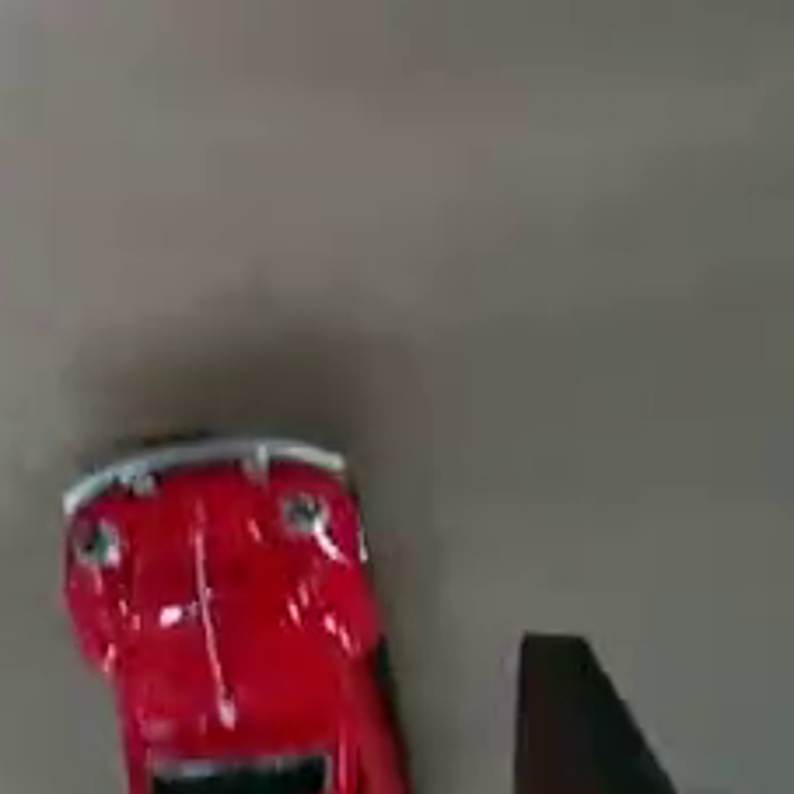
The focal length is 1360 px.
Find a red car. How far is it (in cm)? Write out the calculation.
Pixel: (218, 582)
Edge pixels: (128, 774), (394, 714)
Size in pixels = sqrt((394 - 128)^2 + (774 - 714)^2) = 273 px
Actual size: about 4.2 cm
Depth = focal length * actual size / size in pixels = 1360 * 4.2 / 273 = 20.9 cm
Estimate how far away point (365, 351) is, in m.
0.204
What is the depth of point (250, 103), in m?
0.194
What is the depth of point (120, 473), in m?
0.204
